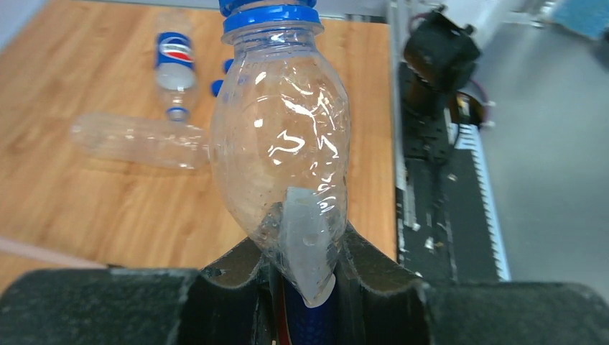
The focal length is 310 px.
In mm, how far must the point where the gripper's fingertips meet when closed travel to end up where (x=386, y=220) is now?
276

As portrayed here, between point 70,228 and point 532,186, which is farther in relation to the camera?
point 532,186

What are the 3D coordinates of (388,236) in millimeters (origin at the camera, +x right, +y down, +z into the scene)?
(100, 77, 392)

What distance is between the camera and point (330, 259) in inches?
3.33

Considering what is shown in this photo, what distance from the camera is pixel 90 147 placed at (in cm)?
41.4

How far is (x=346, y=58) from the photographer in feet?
1.841

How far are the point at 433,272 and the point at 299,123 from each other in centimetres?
34.7

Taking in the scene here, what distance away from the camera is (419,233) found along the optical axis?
395mm

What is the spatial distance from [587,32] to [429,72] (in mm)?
452

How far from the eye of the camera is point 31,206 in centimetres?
40.6

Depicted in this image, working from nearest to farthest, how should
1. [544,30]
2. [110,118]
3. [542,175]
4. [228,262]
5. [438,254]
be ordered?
[228,262]
[438,254]
[110,118]
[542,175]
[544,30]

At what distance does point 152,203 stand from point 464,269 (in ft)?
1.322

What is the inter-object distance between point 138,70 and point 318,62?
0.560m

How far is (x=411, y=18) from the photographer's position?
0.627 meters

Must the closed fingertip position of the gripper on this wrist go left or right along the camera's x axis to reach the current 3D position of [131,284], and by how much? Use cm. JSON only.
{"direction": "left", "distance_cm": 1.8}

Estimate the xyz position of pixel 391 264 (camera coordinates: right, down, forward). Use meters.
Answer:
(0.020, 0.022, 0.077)

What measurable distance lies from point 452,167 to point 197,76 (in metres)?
0.438

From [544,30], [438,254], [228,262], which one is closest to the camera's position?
[228,262]

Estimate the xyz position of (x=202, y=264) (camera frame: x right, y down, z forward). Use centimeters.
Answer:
(-12.9, 10.7, 37.1)

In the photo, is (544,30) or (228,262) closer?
(228,262)

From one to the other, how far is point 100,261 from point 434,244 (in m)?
0.408

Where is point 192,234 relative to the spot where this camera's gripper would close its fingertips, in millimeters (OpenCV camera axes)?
(-146, 57, 240)

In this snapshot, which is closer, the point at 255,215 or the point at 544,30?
the point at 255,215

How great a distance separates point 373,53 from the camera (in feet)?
1.872

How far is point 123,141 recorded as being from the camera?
1.326 ft

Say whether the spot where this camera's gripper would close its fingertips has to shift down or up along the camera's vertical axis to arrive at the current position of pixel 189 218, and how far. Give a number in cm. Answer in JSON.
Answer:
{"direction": "down", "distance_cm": 3.8}

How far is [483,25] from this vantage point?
350 millimetres
